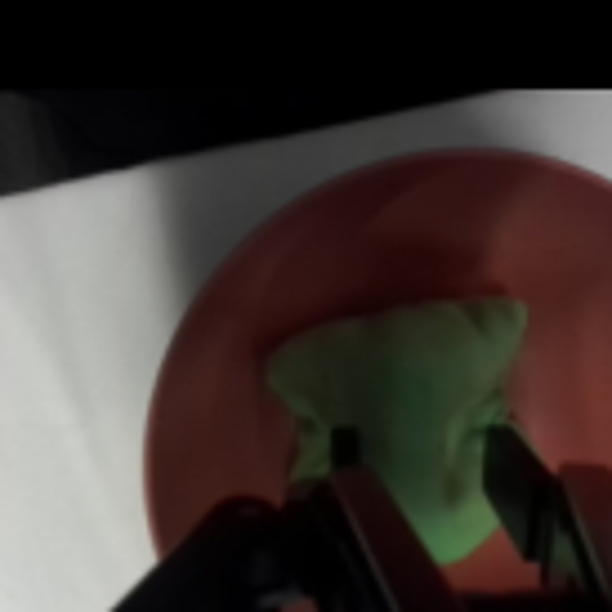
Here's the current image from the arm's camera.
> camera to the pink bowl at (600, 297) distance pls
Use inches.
approximately 7.1 in
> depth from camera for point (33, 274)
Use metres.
approximately 0.201 m
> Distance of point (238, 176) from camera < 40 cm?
yep
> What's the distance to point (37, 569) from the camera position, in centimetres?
approximately 20.0 cm
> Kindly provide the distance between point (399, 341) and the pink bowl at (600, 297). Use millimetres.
approximately 73 mm
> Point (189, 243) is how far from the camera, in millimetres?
approximately 202 mm
